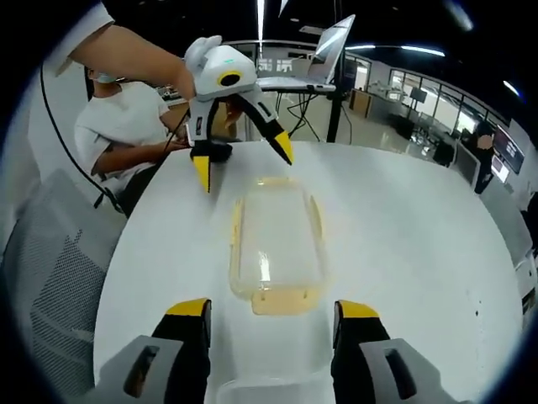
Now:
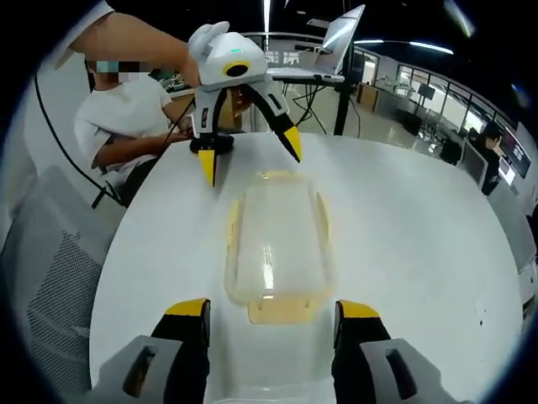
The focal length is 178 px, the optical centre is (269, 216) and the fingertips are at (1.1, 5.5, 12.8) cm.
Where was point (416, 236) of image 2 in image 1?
[408, 234]
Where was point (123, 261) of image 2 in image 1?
[127, 263]
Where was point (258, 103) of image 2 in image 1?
[248, 112]
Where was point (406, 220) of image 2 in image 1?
[398, 220]
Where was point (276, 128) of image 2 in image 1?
[267, 134]
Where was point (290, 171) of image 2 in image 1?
[286, 177]
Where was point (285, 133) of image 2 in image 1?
[276, 138]
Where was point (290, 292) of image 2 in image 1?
[289, 285]
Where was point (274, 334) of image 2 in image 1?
[276, 324]
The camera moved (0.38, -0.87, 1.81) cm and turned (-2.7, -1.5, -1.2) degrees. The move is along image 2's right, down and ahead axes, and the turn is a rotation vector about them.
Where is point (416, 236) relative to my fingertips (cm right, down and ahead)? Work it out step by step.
In image 1: (408, 234)
Lens distortion: too large to triangulate
Depth ~ 20.0 cm
Right of the camera ~ 22.3 cm
Down from the camera ~ 2.9 cm
From the fingertips = (right, down, depth) - fingertips = (22.3, 2.9, 20.0) - (1.1, 5.5, 12.8) = (21.2, -2.6, 7.2) cm
Between the fingers? no
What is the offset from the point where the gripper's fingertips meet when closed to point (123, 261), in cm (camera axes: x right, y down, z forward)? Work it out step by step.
In image 1: (127, 263)
Lens distortion: too large to triangulate
Depth ~ 17.1 cm
Right of the camera ~ -19.5 cm
Down from the camera ~ 5.9 cm
From the fingertips = (right, down, depth) - fingertips = (-19.5, 5.9, 17.1) - (1.1, 5.5, 12.8) = (-20.6, 0.4, 4.3) cm
Between the fingers? no
